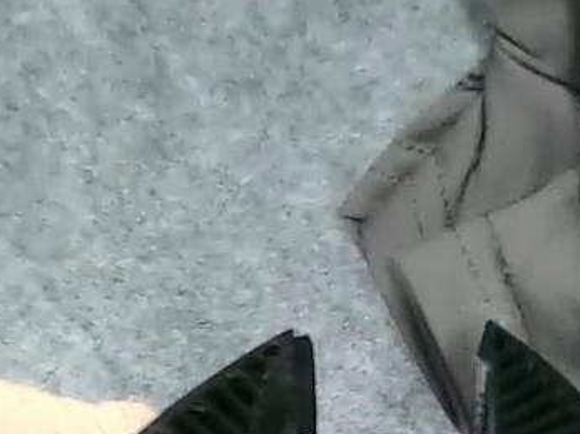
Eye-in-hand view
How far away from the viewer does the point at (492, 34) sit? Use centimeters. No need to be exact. Somewhere near 13 centimeters.
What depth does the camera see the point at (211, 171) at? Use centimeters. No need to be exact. The depth is 15 centimeters.
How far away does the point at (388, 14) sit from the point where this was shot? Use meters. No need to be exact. It's about 0.13 meters away.
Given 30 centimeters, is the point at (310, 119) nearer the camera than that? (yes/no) yes
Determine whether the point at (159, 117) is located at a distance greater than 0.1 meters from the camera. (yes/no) yes
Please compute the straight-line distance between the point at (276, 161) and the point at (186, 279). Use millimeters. I'd say 34 millimeters.
